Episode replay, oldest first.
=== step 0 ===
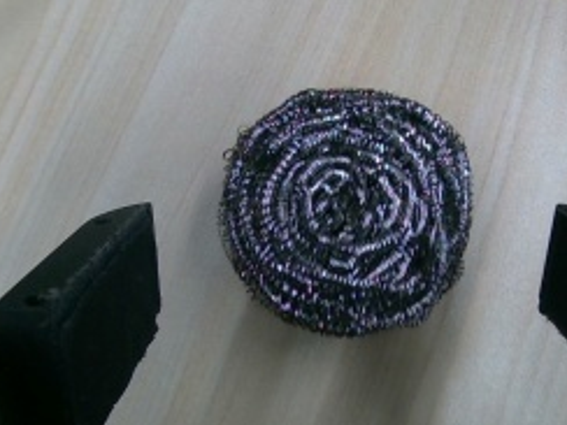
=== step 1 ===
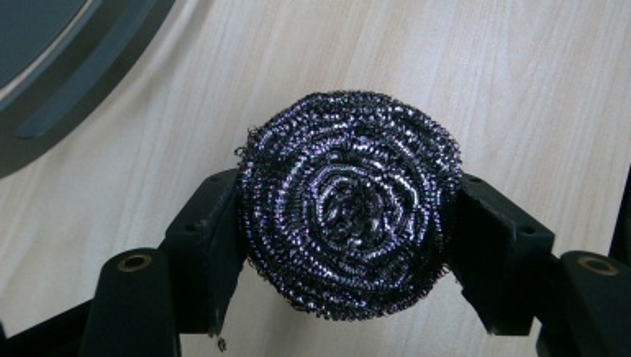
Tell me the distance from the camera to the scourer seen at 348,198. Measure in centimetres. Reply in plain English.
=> The z-distance from the camera to the scourer seen at 348,198 is 8.3 centimetres.
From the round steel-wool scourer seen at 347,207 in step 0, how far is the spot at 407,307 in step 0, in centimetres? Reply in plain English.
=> In the real scene, the round steel-wool scourer seen at 347,207 in step 0 and the spot at 407,307 in step 0 are separated by 2.4 centimetres, point to point.
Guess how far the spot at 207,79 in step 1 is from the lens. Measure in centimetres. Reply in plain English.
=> The distance from the camera to the spot at 207,79 in step 1 is 16.3 centimetres.
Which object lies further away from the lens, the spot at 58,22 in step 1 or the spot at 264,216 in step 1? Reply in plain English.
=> Depth comparison of the spot at 58,22 in step 1 and the spot at 264,216 in step 1: the farther is the spot at 58,22 in step 1.
